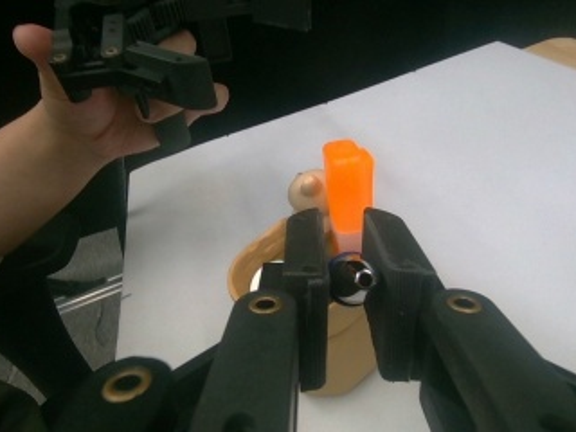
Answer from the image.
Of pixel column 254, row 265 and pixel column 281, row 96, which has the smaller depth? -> pixel column 254, row 265
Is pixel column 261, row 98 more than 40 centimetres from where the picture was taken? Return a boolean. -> true
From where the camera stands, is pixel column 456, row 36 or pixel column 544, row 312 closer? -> pixel column 544, row 312
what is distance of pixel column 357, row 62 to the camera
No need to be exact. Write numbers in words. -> ninety-nine centimetres
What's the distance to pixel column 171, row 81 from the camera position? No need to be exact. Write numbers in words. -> seventeen centimetres
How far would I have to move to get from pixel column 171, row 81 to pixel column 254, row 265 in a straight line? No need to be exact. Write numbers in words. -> ten centimetres
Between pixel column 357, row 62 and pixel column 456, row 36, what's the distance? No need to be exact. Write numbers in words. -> thirty-three centimetres
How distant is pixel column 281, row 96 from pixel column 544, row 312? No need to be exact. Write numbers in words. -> eighty-one centimetres
